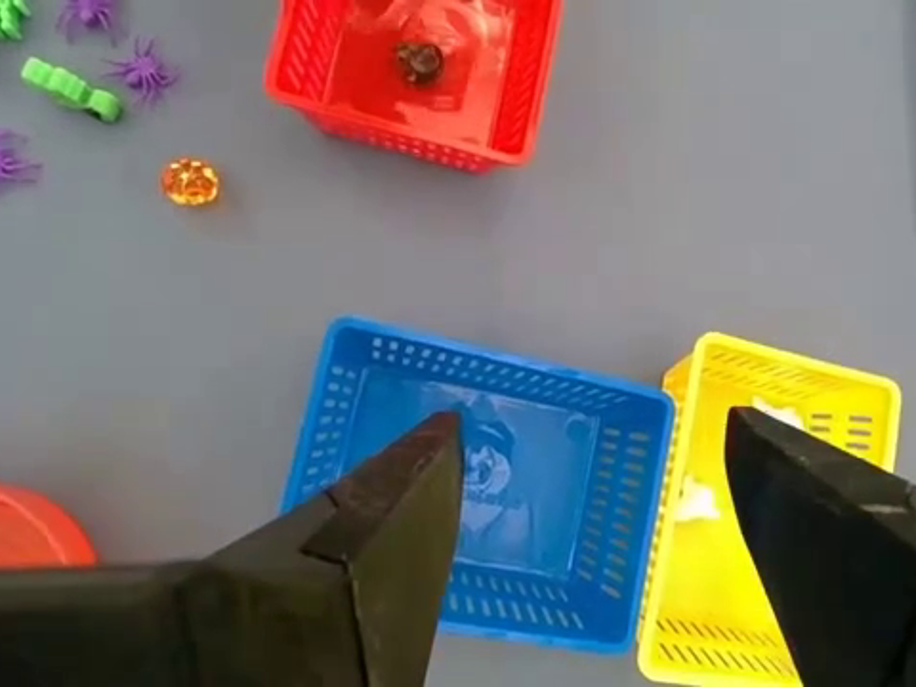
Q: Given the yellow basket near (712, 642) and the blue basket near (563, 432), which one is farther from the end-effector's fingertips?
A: the yellow basket
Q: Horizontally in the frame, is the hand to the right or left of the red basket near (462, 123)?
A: right
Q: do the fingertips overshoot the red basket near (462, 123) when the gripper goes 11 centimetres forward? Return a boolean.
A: false
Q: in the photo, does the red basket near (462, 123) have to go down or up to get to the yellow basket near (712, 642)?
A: down
